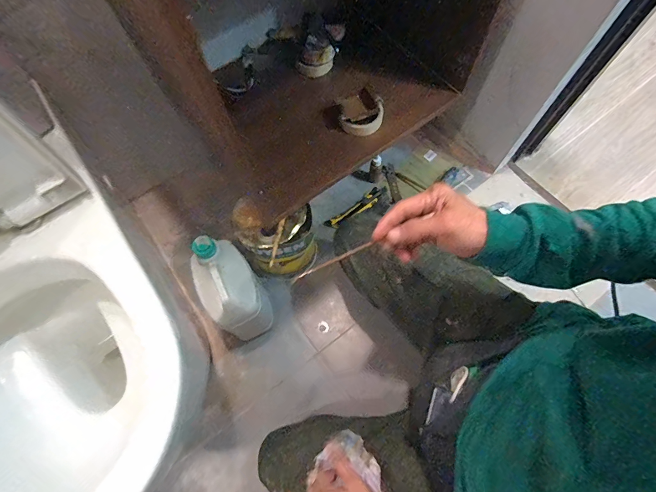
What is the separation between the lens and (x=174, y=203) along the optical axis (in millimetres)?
872

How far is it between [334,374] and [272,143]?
1.917ft

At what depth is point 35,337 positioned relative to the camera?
0.546 m

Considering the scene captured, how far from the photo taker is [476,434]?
1.290 feet

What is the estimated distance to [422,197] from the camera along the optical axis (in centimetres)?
35.7

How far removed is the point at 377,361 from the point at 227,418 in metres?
0.351

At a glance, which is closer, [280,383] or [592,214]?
[592,214]

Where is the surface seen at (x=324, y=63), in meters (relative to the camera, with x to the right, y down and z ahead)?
(-0.008, -0.406, 0.753)

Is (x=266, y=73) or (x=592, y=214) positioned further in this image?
(x=266, y=73)

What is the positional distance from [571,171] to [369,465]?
0.912 m

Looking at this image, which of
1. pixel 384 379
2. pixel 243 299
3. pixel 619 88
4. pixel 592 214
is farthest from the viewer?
pixel 619 88

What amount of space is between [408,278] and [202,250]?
374mm

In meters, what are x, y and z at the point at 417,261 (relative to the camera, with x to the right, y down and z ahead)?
(0.146, 0.026, 0.550)

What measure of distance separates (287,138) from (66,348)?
0.627 meters

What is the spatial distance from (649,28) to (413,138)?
1073mm

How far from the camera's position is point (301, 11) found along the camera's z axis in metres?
0.684

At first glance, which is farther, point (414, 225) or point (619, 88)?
point (619, 88)

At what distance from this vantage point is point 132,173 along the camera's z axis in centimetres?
80.6

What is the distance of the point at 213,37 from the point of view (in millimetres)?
707

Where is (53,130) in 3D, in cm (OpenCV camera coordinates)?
(-43.9, -18.5, 54.2)

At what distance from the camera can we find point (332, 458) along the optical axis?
19.61 inches

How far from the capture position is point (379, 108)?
681mm

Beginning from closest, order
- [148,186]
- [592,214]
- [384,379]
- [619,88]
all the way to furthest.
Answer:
[592,214] → [384,379] → [148,186] → [619,88]
